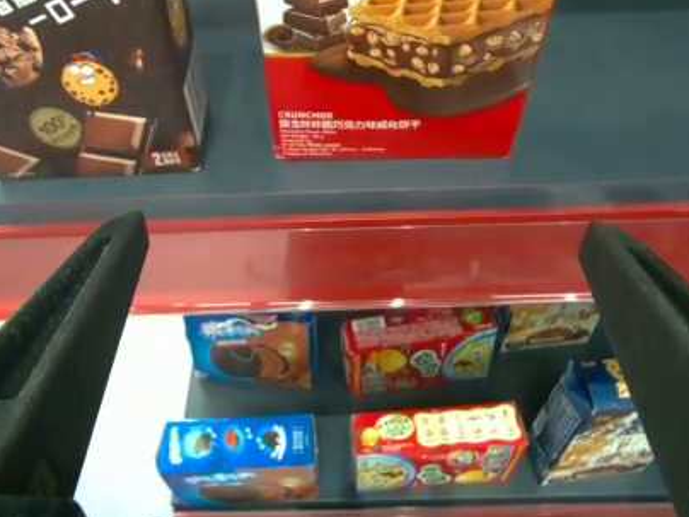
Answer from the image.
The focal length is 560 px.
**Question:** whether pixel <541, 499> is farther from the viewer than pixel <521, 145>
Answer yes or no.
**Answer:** Yes.

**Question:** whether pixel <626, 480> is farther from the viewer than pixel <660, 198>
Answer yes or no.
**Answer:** Yes.

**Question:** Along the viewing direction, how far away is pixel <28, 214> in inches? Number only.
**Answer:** 8.5

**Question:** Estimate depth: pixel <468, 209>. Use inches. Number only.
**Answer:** 8.8

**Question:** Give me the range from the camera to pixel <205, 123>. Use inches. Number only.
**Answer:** 9.4

